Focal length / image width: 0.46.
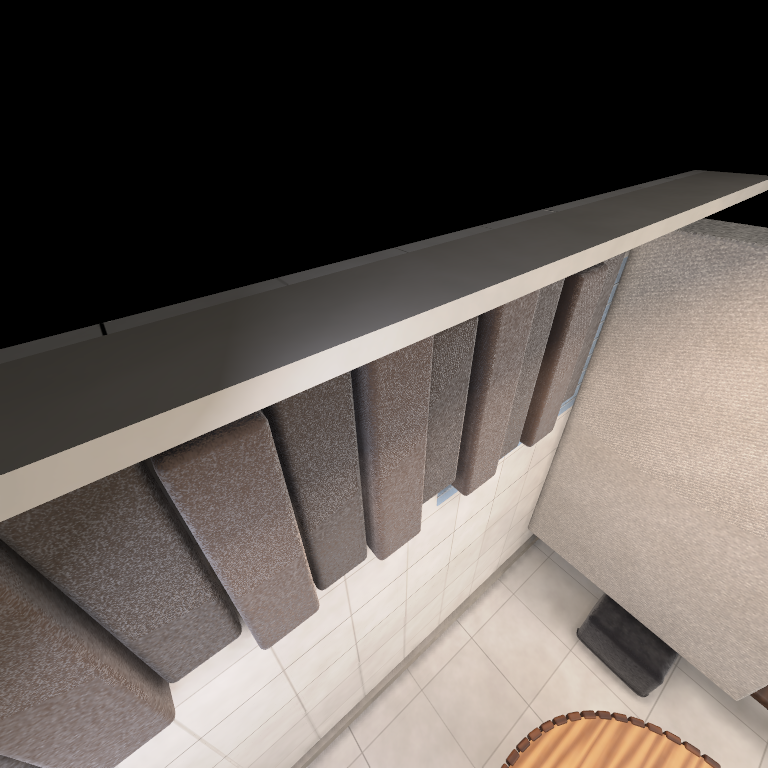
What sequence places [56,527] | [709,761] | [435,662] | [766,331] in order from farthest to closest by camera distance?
1. [435,662]
2. [709,761]
3. [766,331]
4. [56,527]

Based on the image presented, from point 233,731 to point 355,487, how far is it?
1.154 meters

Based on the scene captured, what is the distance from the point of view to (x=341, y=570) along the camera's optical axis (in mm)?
1157

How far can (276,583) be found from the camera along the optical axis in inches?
35.48

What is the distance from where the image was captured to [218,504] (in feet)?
2.203

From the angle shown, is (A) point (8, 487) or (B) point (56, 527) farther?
(B) point (56, 527)

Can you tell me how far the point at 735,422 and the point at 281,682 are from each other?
2034 mm

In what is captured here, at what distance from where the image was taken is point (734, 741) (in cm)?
205.1

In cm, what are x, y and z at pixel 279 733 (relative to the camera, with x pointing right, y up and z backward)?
(-46.1, -154.3, -162.6)

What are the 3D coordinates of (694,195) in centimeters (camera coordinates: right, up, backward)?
(108.1, 65.6, -128.3)

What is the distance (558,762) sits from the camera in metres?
1.483

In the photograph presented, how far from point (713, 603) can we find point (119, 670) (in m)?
2.452

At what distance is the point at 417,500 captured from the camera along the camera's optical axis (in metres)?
1.167

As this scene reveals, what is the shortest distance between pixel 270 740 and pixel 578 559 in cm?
199.5

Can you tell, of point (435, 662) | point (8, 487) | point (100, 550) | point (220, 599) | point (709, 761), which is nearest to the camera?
point (8, 487)

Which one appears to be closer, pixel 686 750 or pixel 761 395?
pixel 761 395

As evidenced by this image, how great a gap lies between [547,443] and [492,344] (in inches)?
51.17

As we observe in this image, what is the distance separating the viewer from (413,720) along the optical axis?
7.054 feet

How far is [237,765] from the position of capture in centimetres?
150.8

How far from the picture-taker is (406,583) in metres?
1.730

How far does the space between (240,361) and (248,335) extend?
2.79 inches

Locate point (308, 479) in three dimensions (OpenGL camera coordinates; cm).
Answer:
(-17.5, -22.2, -85.5)

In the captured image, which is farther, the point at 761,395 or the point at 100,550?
the point at 761,395
